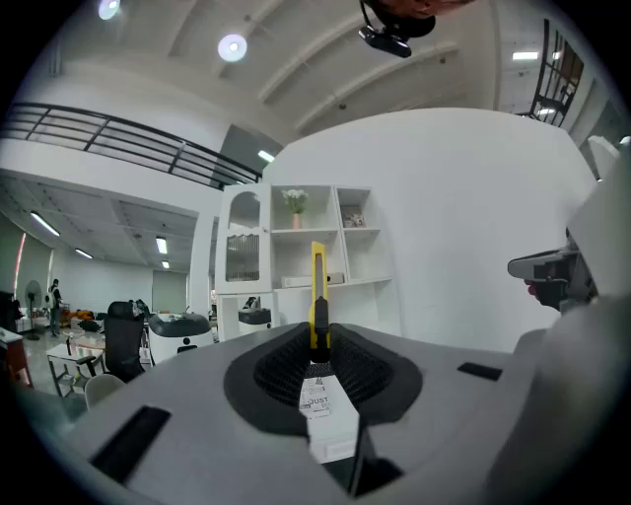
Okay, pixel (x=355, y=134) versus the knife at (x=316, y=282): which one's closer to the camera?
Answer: the knife at (x=316, y=282)
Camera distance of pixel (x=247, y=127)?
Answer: ~2870 millimetres
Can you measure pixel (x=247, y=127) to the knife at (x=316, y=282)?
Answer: ~4464 millimetres
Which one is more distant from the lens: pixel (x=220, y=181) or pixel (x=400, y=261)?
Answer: pixel (x=220, y=181)
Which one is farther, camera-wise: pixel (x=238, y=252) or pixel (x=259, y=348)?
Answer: pixel (x=238, y=252)
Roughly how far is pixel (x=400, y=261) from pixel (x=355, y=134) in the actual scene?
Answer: ~1508 millimetres
